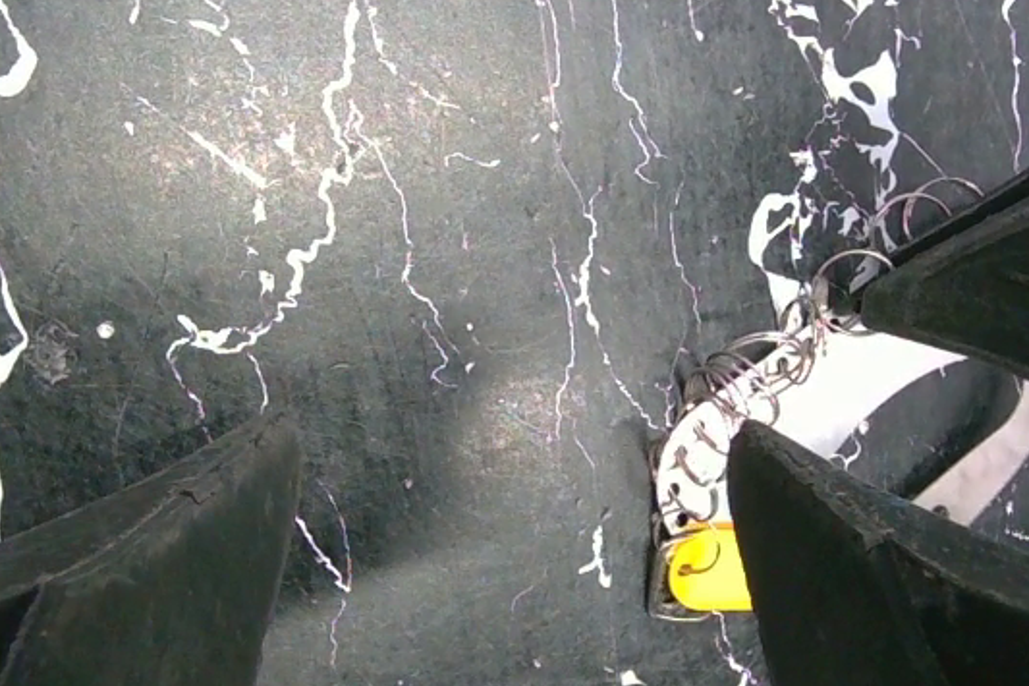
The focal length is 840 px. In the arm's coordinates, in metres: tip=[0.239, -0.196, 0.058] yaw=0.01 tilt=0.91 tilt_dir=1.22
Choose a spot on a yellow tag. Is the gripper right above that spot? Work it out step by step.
Yellow tag: at (705, 559)
Going straight down, the gripper lands at: (432, 403)
Error right in the picture: about 0.075 m
Error up in the picture: about -0.045 m
Picture right, in the arm's axes = (cos(yaw), sin(yaw)) = (cos(0.01), sin(0.01)) = (1.000, 0.010)
Picture up, in the arm's axes = (-sin(yaw), cos(yaw)) = (-0.010, 1.000)
Move = error right * picture right + error up * picture up = 0.075 * (1.000, 0.010) + (-0.045) * (-0.010, 1.000) = (0.075, -0.044) m
Goal = tip + move = (0.239, -0.196) + (0.075, -0.044) = (0.314, -0.240) m
Distance to move = sqrt(0.075^2 + (-0.044)^2) = 0.087 m
Lined up (within 0.02 m)? 0.087 >= 0.02, so no
